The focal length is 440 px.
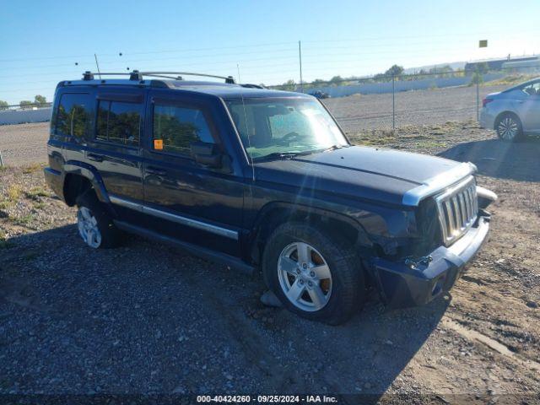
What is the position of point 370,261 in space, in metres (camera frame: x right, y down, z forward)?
(0.75, 0.44, 3.30)

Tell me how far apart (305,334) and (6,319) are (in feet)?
9.01

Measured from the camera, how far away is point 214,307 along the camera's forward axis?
13.4 ft

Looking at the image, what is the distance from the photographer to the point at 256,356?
3.34m

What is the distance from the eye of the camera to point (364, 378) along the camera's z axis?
305 cm

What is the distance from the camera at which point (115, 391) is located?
9.84 feet

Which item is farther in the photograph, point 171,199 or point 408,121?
point 408,121

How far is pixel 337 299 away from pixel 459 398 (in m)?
1.05

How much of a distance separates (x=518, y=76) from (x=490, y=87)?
12986mm

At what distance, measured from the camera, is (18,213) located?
7.09 meters

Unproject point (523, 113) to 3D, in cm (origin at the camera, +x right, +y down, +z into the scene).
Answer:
(631, -221, 1098)

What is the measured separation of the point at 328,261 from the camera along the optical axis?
11.2 ft

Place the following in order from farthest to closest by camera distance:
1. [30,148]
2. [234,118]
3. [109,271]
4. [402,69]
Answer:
1. [402,69]
2. [30,148]
3. [109,271]
4. [234,118]

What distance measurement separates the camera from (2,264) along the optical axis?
17.4 feet

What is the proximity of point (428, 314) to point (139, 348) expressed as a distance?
2.41 metres

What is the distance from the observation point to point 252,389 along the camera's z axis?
118 inches

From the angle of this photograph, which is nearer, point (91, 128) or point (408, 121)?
point (91, 128)

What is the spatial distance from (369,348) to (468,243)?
3.95ft

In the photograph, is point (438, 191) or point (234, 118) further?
point (234, 118)

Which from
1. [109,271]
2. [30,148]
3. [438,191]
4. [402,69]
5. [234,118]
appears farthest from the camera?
[402,69]

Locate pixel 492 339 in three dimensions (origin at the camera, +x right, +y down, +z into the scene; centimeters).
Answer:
(172, 106, 342)

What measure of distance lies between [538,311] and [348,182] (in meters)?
2.02

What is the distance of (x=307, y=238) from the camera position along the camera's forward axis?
347cm
